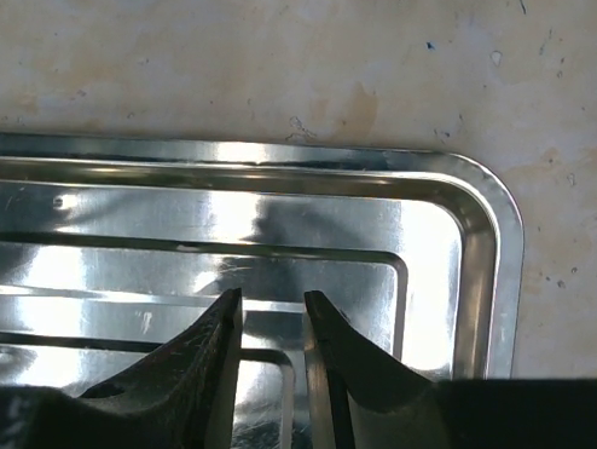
Between pixel (0, 155) and pixel (160, 184), how far is it? Tell me briefly. In the real scene, pixel (160, 184) and pixel (0, 155) are separated by 6 cm, point to point.
Between pixel (382, 156) and pixel (357, 311), how far is it? Tell me briefly. In the real scene, pixel (357, 311) and pixel (382, 156) are separated by 6 cm, point to point.
Between pixel (207, 436) and pixel (216, 189), how far is it? Tell me briefly. In the real scene, pixel (216, 189) and pixel (207, 436) are separated by 13 cm, point to point.
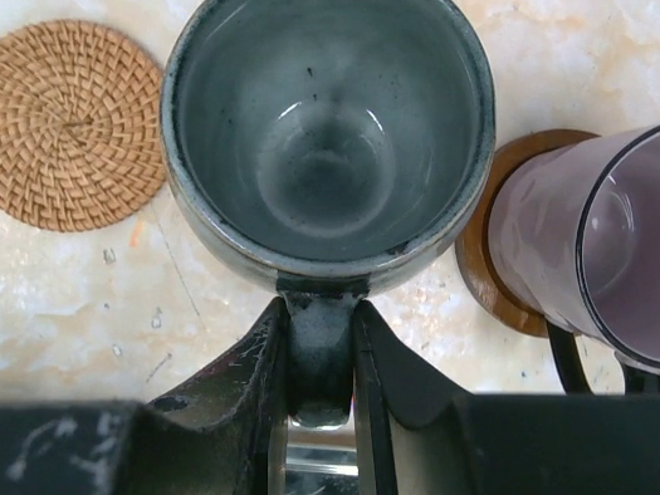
Between pixel (433, 353) and pixel (303, 99), how far is it? Tell me briefly. In the real scene, pixel (303, 99) and pixel (433, 353) are separated by 17 cm, point to point.
Between pixel (401, 230) and pixel (500, 74), how far is it? Tell me briefly. In the real scene, pixel (500, 74) and pixel (401, 230) are separated by 16 cm, point to point.
Between pixel (347, 269) and pixel (185, 155), how far is it? Tell me briefly. In the real scene, pixel (185, 155) and pixel (347, 269) are separated by 4 cm, point to point.
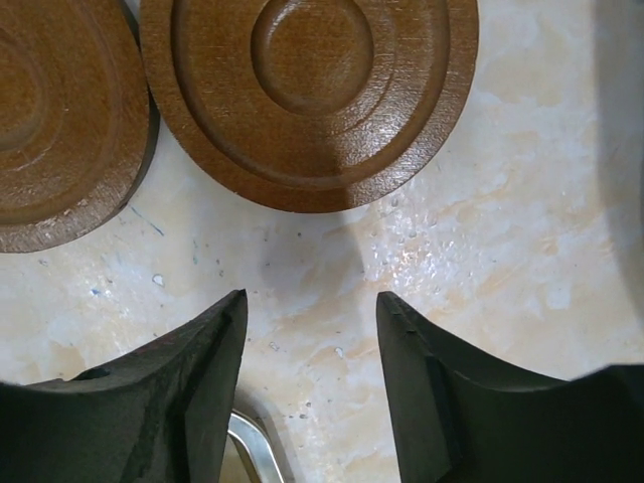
Between pixel (439, 419) and pixel (145, 369), how far is it? Tell me briefly. In the real scene, pixel (145, 369) and pixel (439, 419) are separated by 6 cm, point to point.
Between pixel (18, 90) and pixel (67, 164), how far is it? Tell me briefly. In the real scene, pixel (67, 164) and pixel (18, 90) are separated by 3 cm, point to point.
Between pixel (110, 270) and pixel (621, 338), how far is it? Tell me briefly. In the real scene, pixel (621, 338) and pixel (110, 270) are separated by 24 cm, point to point.
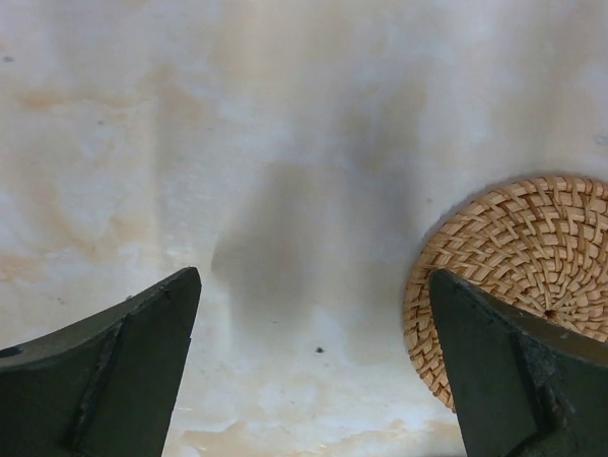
Between pixel (366, 373) and pixel (512, 36), how far is it? Tell me briefly. In the real scene, pixel (512, 36) and pixel (366, 373) are separated by 14 cm, point to point.
Between pixel (580, 127) and pixel (97, 257), how far is it? Tell me briefly. In the real scene, pixel (97, 257) and pixel (580, 127) are separated by 19 cm, point to point.
Between pixel (386, 230) and pixel (362, 358), how far is it? Tell me briefly. In the real scene, pixel (362, 358) and pixel (386, 230) are separated by 6 cm, point to point.
